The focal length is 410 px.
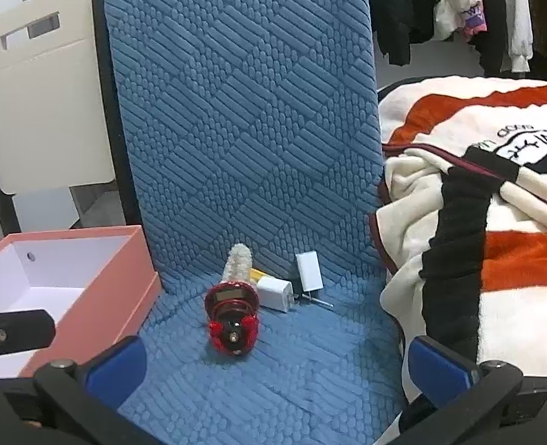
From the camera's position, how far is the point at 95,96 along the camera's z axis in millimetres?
579

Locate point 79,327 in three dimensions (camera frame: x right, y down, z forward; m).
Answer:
(-0.237, 0.125, 0.447)

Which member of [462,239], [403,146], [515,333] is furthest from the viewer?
[403,146]

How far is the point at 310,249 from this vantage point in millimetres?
594

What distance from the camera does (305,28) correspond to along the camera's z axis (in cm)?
48.3

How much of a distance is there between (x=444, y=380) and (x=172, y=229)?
55.7 centimetres

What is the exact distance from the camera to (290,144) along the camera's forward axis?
54.2 cm

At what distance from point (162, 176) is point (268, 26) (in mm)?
261

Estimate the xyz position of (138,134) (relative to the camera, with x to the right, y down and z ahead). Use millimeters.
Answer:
(-195, -129, 564)

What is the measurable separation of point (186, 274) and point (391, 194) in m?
0.34

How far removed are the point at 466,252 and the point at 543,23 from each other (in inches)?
61.22

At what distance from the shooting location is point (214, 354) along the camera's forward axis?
52.1cm

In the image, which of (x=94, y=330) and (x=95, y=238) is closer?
(x=94, y=330)

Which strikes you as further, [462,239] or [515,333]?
[462,239]

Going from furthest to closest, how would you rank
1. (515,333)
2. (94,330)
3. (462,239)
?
(94,330) > (462,239) > (515,333)

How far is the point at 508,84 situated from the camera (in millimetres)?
740

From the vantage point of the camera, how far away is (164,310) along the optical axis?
0.61 m

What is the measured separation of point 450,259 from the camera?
358 millimetres

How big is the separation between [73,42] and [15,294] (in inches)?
19.31

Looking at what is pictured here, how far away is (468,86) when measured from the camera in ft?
2.34

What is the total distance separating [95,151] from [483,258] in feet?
1.88

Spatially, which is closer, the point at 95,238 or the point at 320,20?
the point at 320,20

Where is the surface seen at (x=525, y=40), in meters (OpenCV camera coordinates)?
(0.982, -0.731, 1.273)
